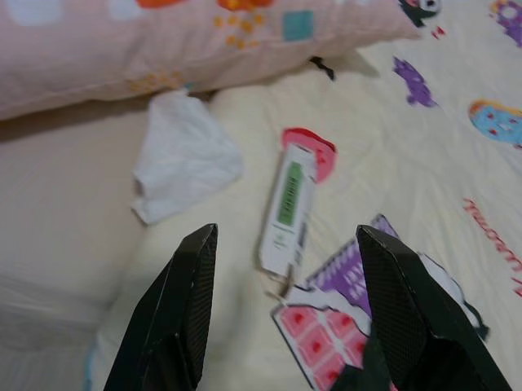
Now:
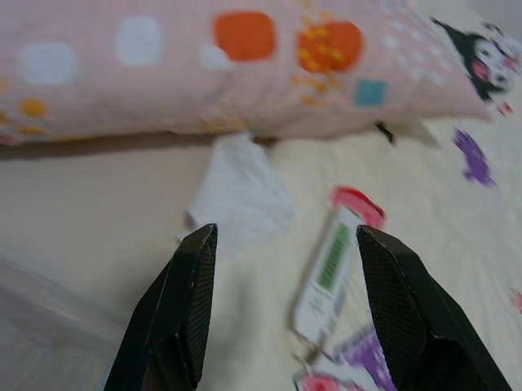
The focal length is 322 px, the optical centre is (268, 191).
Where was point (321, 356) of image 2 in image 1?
[293, 288]
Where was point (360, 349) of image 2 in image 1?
[330, 274]
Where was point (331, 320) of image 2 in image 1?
[297, 253]
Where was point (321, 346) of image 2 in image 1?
[291, 278]
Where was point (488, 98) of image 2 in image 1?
[422, 25]
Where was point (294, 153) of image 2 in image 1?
[235, 102]
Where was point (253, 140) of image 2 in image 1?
[190, 95]
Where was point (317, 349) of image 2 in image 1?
[288, 282]
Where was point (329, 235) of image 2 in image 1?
[282, 174]
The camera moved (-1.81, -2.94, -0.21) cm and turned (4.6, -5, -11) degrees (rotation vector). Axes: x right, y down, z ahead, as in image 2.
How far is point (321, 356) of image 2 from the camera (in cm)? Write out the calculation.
Same point in image 1: (293, 288)
Lens distortion: small
Without the rotation = (293, 288) rotated by (-4.6, 5, 11) degrees = (300, 324)
Parallax in y = 324 − 356 = -32 px
Pixels from centre = 324 − 191 = 133 px
Depth = (focal length × move down − pixels from centre × move ahead) / parallax = (322 × (-2.94) − 133 × (-0.21)) / (-32) = (-946.68 − (-27.93)) / (-32) = -918.75 / (-32) = 28.7 cm
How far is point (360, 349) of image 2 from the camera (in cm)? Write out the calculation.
Same point in image 1: (330, 274)
Lens distortion: small
Without the rotation = (330, 274) rotated by (-4.6, 5, 11) degrees = (341, 318)
Parallax in y = 318 − 349 = -31 px
Pixels from centre = 318 − 191 = 127 px
Depth = (focal length × move down − pixels from centre × move ahead) / parallax = (322 × (-2.94) − 127 × (-0.21)) / (-31) = (-946.68 − (-26.67)) / (-31) = -920.01 / (-31) = 29.7 cm
